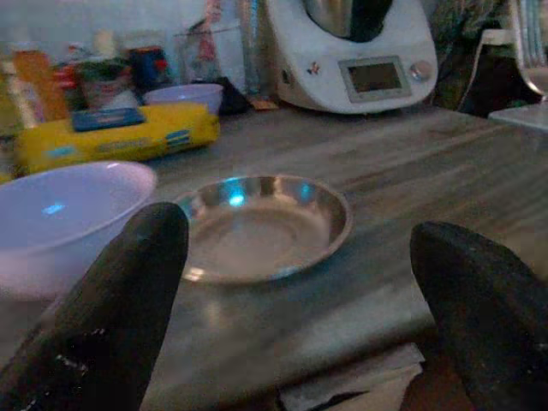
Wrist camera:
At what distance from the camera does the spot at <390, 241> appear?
28 cm.
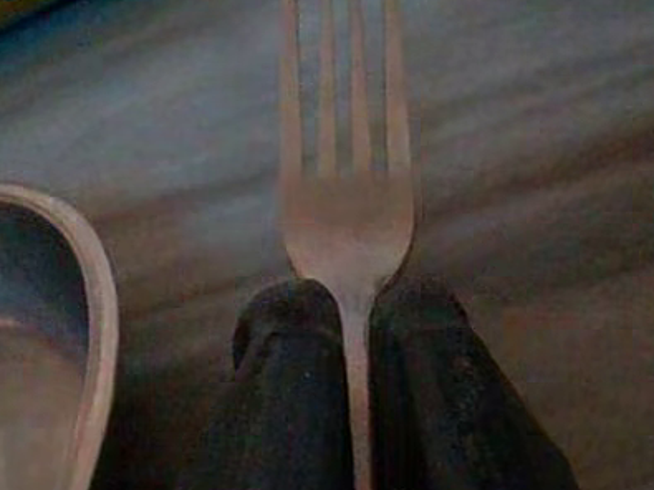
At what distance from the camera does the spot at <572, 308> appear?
10 cm.
